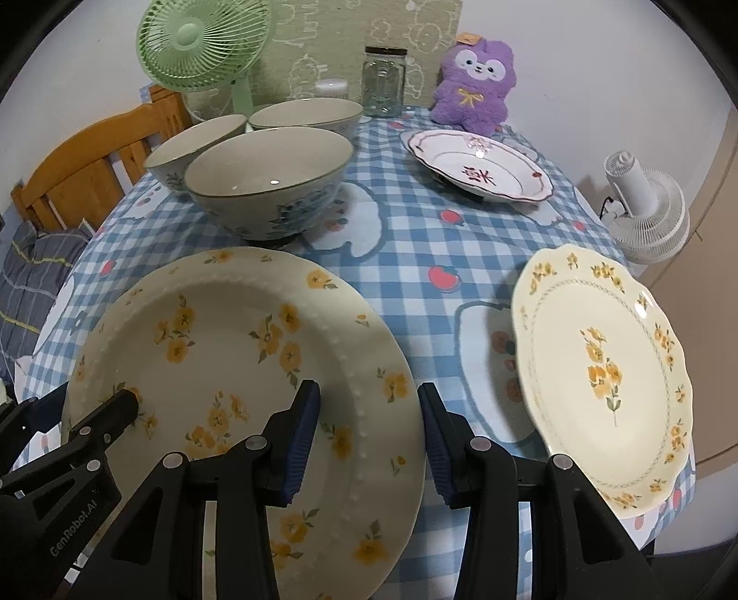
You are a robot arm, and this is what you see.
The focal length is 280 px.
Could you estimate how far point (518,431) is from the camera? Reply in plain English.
In this image, the depth of point (518,431) is roughly 14.4 cm.

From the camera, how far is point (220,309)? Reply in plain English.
From the viewpoint of this photo, point (220,309) is 14.5 cm away.

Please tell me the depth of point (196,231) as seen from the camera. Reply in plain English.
Measured from the camera, point (196,231) is 22.4 cm away.

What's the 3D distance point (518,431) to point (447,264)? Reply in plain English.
The distance of point (518,431) from point (447,264) is about 13.3 cm.

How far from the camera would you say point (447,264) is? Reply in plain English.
From the viewpoint of this photo, point (447,264) is 21.4 cm away.

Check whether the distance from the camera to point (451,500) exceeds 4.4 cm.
Yes

